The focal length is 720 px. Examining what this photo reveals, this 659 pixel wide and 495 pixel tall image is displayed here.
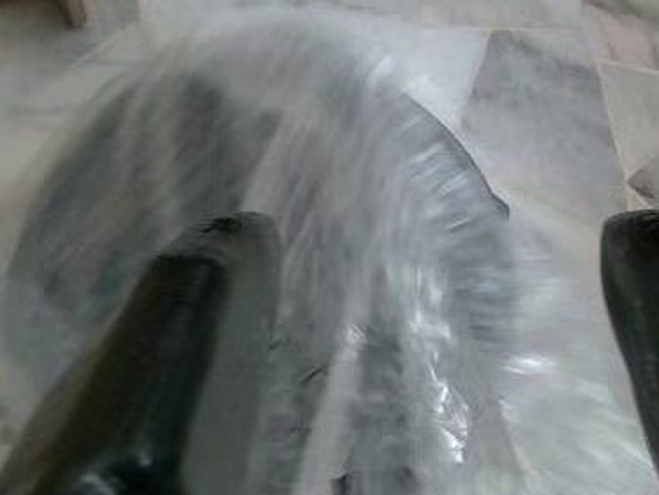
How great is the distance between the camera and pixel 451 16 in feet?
2.734

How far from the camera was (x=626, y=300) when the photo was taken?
0.301ft

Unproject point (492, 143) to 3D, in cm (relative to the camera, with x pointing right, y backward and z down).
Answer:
(18.4, -79.7, -11.8)

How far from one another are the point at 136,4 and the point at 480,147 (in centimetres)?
40.7

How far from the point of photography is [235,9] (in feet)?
2.582

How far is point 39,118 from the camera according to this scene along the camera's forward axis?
72.1cm

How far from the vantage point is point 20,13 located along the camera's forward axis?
748 millimetres

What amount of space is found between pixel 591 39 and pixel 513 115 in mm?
167

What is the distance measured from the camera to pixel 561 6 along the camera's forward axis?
2.850ft

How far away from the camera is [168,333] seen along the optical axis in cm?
6.7

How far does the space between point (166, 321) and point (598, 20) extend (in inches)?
36.63

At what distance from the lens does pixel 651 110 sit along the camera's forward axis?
0.850 m

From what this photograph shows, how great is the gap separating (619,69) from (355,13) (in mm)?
341

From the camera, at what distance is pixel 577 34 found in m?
0.862

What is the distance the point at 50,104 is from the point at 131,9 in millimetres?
136

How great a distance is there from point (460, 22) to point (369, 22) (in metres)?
0.115

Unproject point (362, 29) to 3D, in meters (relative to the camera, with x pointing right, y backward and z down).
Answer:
(0.037, -0.807, -0.252)

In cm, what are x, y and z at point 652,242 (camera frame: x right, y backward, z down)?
(4.0, -8.7, -0.1)
